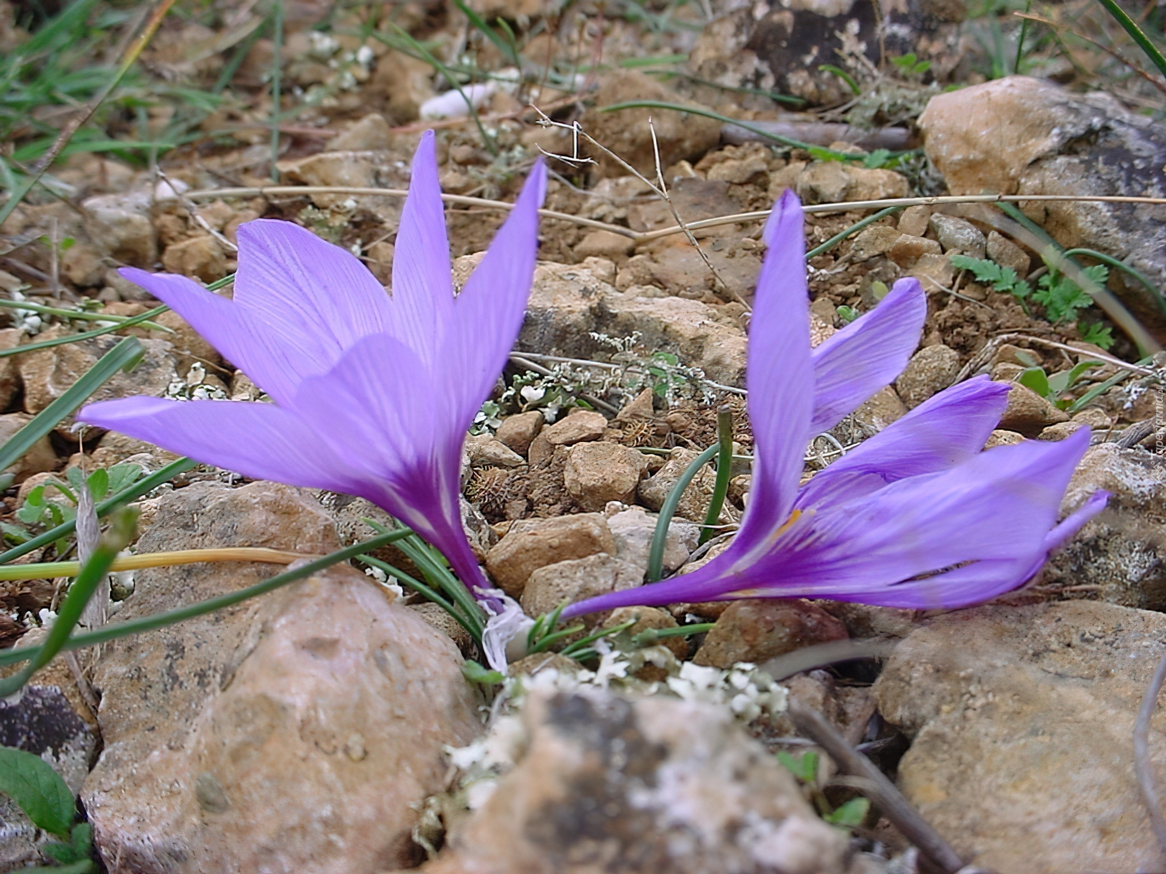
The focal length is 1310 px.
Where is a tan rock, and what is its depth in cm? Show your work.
Position in the image: (766, 630)
Edge pixels: (696, 650), (838, 620)
Span in pixels = sqrt((838 - 696)**2 + (650 - 620)**2) = 145 px
Real span ~ 1.9 cm
Distance from the camera = focal length * real span / span in pixels = 1310 * 1.9 / 145 = 17.2 cm
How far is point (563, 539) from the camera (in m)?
0.19
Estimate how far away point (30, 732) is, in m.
0.17
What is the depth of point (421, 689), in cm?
16.4
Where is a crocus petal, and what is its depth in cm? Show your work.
Position in the image: (923, 525)
Edge pixels: (738, 592), (1088, 445)
Span in pixels = sqrt((1088 - 738)**2 + (592 - 445)**2) = 380 px
Real span ~ 4.5 cm
Distance from the camera = focal length * real span / span in pixels = 1310 * 4.5 / 380 = 15.5 cm
